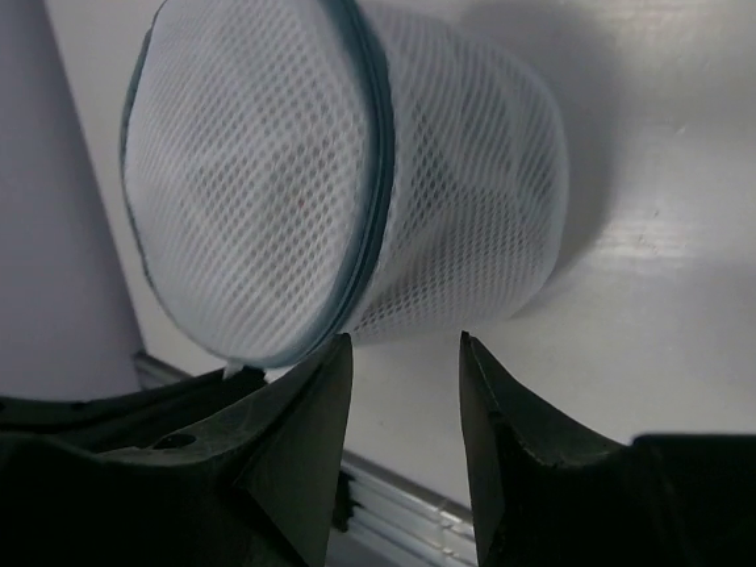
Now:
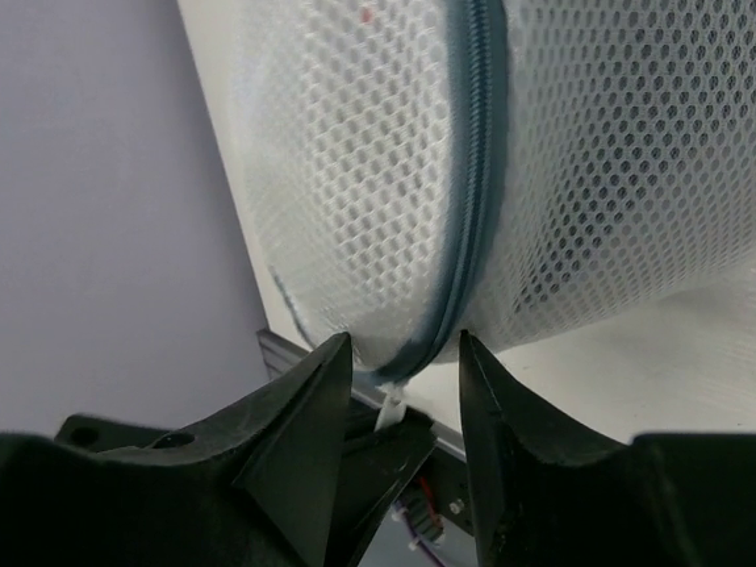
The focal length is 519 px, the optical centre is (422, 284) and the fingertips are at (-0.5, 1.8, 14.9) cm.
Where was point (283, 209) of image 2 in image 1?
[188, 260]
